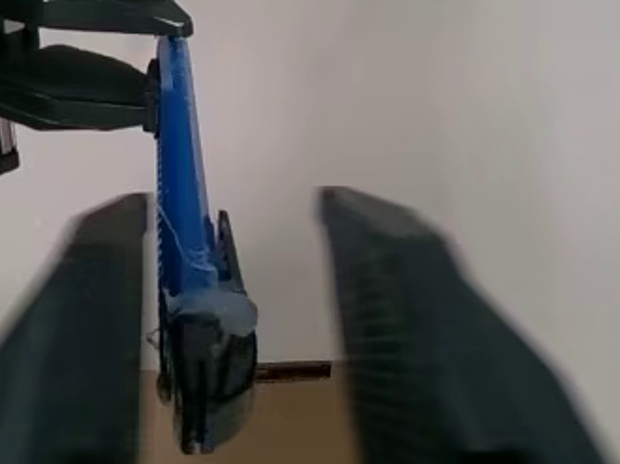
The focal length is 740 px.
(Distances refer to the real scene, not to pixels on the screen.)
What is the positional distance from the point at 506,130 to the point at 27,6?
0.182m

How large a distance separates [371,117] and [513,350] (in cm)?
23.6

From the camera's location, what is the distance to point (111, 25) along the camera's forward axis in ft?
0.549

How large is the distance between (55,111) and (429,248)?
0.440 ft

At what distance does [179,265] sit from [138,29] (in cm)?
8.9

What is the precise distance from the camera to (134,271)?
0.246ft

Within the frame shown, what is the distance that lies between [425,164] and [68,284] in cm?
22.6

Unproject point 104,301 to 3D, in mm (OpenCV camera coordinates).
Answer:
(-20, 7, 71)

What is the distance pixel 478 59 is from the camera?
30.3 cm

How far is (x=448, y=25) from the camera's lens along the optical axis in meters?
0.314

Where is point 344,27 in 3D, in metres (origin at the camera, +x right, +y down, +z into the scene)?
(0.015, -0.091, 0.330)

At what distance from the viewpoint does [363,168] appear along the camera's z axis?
0.962ft

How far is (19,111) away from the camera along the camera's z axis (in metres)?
0.188

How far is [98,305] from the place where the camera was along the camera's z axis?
2.78 inches

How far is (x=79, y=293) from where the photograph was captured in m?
0.072

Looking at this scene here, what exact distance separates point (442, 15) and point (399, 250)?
0.846 ft

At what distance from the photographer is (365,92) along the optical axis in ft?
1.019

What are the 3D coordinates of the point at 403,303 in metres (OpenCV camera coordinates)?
(0.009, 0.007, 0.074)
